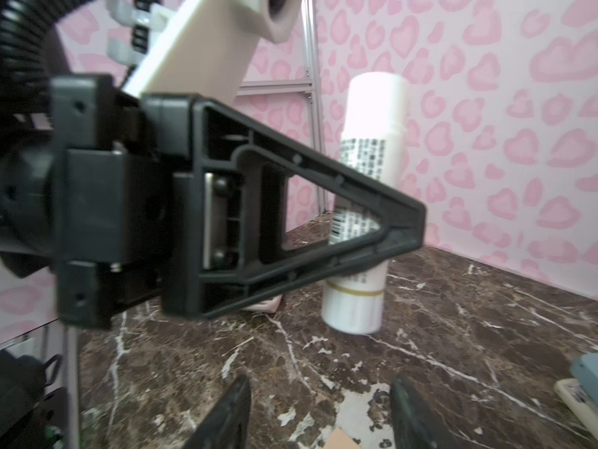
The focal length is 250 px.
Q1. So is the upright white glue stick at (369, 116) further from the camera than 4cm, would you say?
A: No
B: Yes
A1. B

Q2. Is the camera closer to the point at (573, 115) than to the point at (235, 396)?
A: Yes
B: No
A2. B

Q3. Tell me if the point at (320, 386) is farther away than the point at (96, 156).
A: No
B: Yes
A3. B

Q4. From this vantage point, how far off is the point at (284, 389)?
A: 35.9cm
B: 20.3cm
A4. A

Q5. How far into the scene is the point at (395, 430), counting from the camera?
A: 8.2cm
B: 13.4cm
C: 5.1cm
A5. A

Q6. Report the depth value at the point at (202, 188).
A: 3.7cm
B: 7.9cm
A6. B

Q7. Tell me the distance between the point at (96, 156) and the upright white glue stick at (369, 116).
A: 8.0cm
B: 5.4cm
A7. A

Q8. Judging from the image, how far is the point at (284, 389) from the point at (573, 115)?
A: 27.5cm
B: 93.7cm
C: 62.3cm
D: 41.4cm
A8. C

